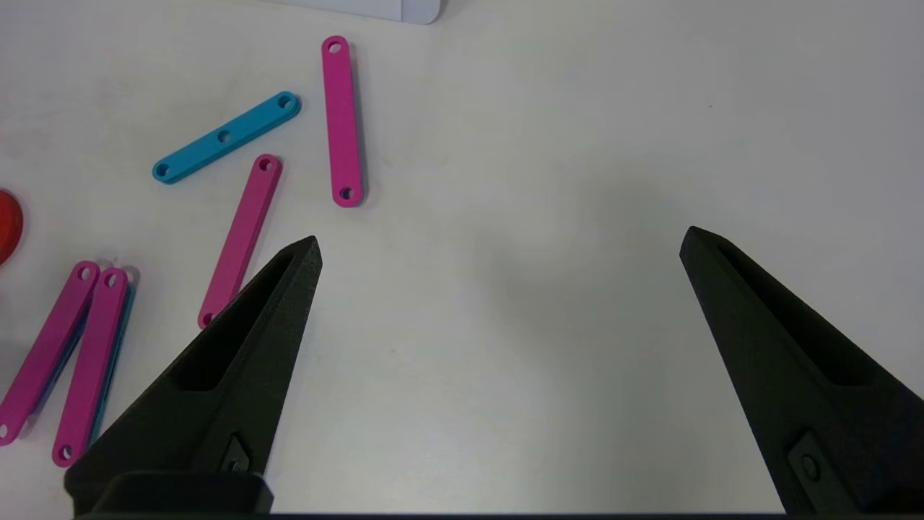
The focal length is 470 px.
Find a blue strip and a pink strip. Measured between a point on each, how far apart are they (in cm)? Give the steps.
Blue strip: at (280, 107), depth ≈ 33.9 cm
Pink strip: at (268, 167), depth ≈ 33.6 cm
Offset across the image ≈ 4.5 cm
Depth offset = 33.9 − 33.6 = 0.3 cm
Straight-line distance = √(offset across the image² + depth offset²) = √(4.5² + 0.3²) = 4.5 cm
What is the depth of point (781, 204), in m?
0.294
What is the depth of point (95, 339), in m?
0.312
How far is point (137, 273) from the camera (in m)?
0.331
